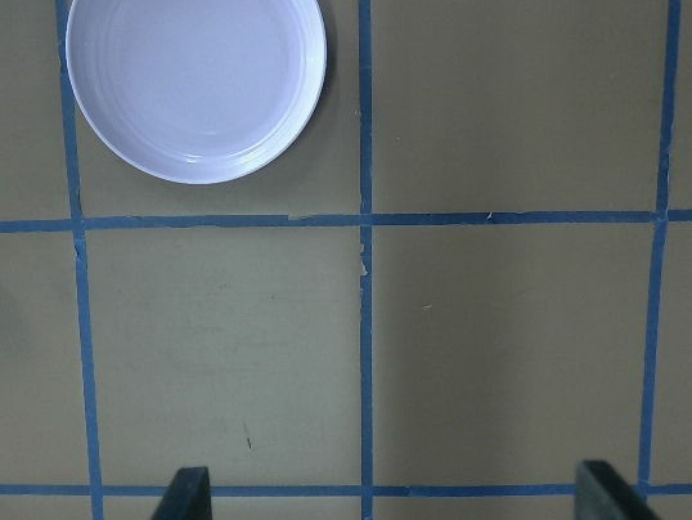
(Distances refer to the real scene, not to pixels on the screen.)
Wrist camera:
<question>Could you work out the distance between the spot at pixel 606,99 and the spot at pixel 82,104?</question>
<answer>0.413 m</answer>
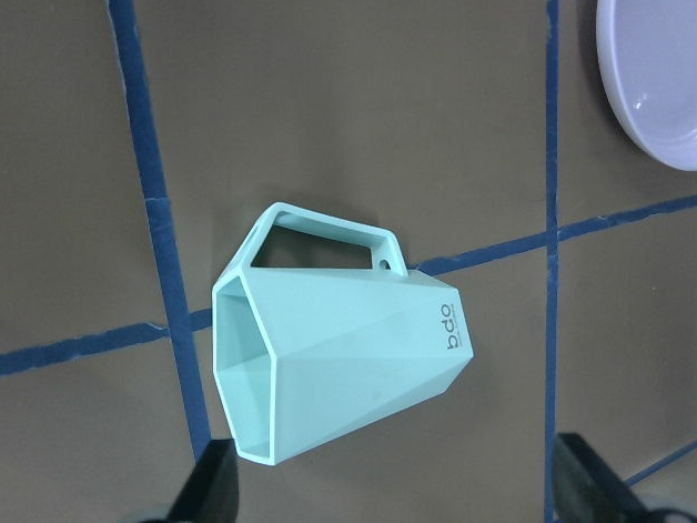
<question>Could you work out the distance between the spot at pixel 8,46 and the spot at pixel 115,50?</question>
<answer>0.038 m</answer>
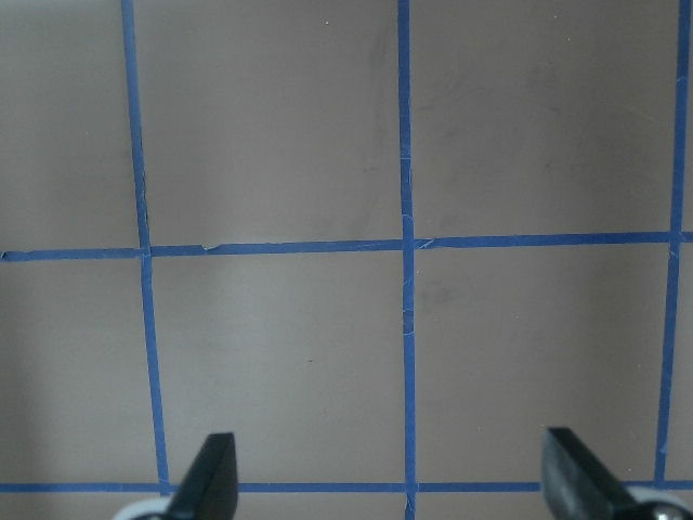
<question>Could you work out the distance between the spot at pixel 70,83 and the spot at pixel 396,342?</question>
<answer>0.379 m</answer>
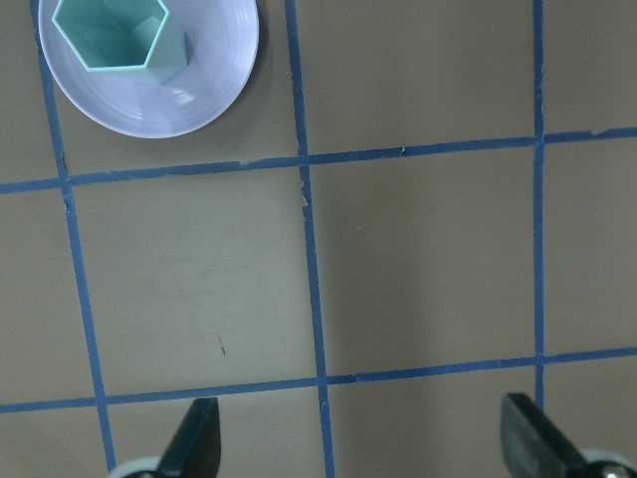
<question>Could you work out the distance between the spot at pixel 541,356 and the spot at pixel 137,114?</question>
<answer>0.495 m</answer>
